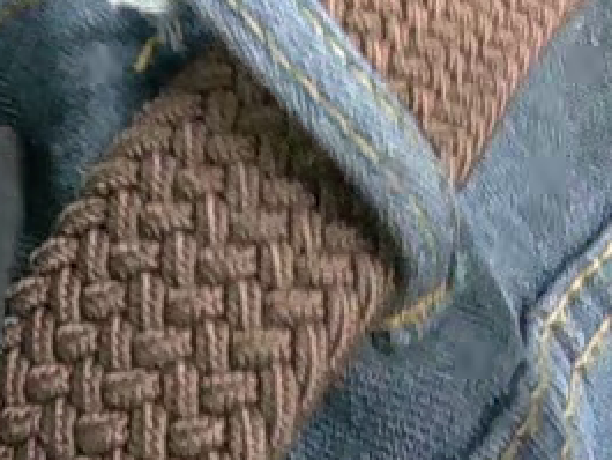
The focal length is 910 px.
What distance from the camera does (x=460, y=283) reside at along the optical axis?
0.101 meters

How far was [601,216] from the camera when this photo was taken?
0.396ft

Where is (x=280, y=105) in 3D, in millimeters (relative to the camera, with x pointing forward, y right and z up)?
(85, -2, 12)

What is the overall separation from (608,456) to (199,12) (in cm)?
7.2

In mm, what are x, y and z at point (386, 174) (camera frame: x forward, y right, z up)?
(86, 8, 5)

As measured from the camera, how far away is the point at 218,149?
86 millimetres

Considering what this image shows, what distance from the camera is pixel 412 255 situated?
8.8 cm

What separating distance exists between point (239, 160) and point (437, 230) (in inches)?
0.81

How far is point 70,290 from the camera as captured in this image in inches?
3.32

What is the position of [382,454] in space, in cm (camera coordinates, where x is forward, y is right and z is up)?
(9.9, 0.8, -2.3)

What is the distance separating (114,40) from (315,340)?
0.038 metres

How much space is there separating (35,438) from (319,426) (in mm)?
30

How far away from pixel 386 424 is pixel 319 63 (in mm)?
40

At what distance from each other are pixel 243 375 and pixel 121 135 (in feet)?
0.096

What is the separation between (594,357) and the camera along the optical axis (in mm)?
116

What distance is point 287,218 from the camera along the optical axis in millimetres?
86

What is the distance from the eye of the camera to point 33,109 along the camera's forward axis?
0.318 ft

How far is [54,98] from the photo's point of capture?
3.80 inches
